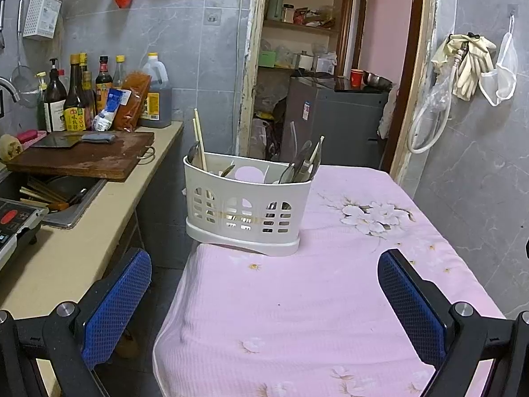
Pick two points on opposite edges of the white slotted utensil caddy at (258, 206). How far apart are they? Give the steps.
Physical size ≈ 17.2 cm
Endpoints: (186, 195), (303, 213)
Size in pixels = √((303 - 186)² + (213 - 195)²) = 118 px
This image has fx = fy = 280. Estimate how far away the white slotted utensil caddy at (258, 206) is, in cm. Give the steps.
Distance from the camera = focal length · physical size / size in pixels = 280 · 17.2 / 118 = 40.8 cm
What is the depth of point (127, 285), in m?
0.086
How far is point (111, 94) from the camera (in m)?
0.801
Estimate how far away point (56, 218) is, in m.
0.381
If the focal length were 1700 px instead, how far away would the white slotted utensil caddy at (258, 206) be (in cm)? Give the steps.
Distance from the camera = focal length · physical size / size in pixels = 1700 · 17.2 / 118 = 247.8 cm
